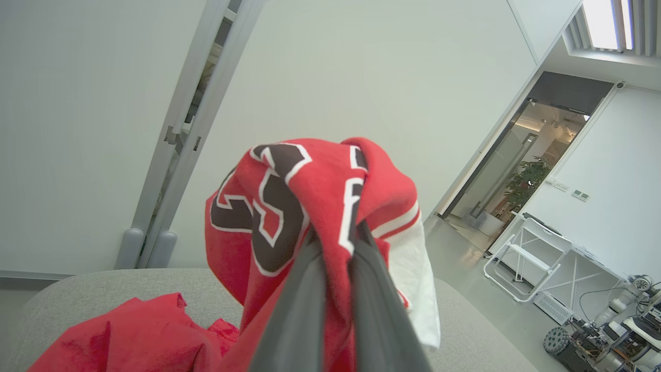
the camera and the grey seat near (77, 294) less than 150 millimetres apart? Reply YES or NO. NO
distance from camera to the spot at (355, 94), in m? I'd say 0.632 metres.
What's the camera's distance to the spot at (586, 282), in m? The depth is 2.636 metres.
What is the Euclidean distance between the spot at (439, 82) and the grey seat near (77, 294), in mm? roughly 867 millimetres
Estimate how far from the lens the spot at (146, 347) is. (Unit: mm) I'd estimate 207 millimetres.
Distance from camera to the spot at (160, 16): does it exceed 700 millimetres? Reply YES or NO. NO
